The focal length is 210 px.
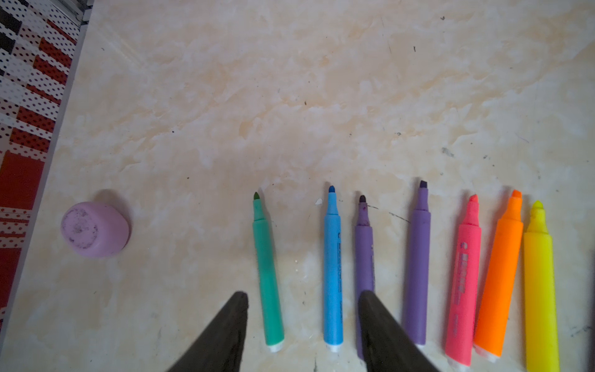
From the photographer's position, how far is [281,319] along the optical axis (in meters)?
0.178

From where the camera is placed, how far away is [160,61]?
0.270 metres

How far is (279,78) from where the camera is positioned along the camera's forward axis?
0.782 feet

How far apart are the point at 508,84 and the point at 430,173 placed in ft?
0.382

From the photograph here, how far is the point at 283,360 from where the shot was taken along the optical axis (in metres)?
0.176

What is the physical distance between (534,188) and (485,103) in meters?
0.083

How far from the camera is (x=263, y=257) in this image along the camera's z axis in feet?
0.613

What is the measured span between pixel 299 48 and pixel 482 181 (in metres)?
0.226

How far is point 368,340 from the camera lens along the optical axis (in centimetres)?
8.3

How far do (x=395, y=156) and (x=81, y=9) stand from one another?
1.734 feet

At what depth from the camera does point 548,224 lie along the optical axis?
0.169 meters

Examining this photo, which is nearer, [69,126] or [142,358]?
[142,358]

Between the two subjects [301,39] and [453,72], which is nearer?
[453,72]

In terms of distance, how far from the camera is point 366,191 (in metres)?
0.196

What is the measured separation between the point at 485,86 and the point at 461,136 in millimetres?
57

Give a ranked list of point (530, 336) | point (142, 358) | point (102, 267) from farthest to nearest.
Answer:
1. point (102, 267)
2. point (142, 358)
3. point (530, 336)

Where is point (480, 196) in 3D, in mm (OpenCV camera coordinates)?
(161, 9, 181)

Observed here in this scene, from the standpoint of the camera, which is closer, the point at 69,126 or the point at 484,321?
the point at 484,321

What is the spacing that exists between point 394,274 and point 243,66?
260 millimetres

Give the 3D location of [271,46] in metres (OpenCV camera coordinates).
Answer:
(-0.030, -0.156, 0.250)

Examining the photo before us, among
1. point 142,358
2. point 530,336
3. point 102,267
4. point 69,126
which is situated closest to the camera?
point 530,336

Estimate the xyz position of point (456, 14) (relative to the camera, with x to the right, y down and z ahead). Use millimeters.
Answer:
(174, -175, 224)

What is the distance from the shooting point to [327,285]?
0.571 feet
